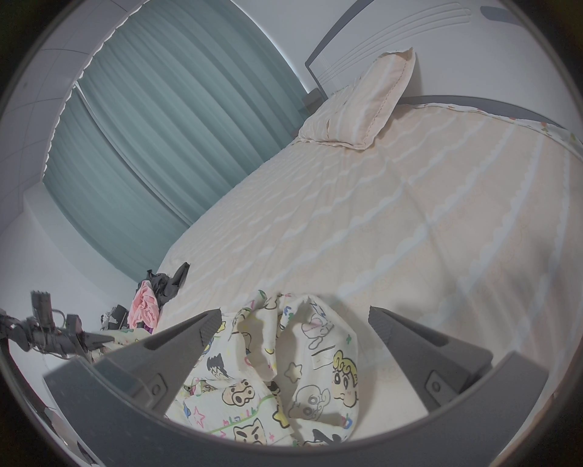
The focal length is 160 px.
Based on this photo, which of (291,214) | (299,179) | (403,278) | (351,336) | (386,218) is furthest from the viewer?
(299,179)

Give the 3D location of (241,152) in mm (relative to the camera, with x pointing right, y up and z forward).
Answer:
(-459, 747, 1320)

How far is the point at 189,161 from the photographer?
1.237 m

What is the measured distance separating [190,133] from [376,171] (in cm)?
156.5

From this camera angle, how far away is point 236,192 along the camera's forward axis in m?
0.966

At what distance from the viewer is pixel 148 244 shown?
148.0cm

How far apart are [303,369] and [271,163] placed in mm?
999

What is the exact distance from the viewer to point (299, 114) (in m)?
1.281

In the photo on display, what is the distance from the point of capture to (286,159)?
0.763 metres

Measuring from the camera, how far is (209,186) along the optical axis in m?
1.400

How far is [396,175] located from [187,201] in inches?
68.15

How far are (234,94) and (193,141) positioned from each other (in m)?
0.551

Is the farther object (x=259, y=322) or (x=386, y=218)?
(x=386, y=218)

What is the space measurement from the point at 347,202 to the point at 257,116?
1.417 metres

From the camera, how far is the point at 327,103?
72.3cm

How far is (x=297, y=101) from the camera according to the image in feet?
3.981

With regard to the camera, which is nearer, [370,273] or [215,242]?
[370,273]

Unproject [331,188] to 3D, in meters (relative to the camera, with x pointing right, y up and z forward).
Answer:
(0.085, 0.096, 0.319)

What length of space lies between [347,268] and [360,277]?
20 mm

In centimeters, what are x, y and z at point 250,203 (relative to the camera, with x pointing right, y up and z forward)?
(-15.5, 11.4, 58.3)

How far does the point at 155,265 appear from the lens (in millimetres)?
1634

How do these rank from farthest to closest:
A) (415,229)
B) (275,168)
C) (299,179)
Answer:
(275,168) > (299,179) > (415,229)
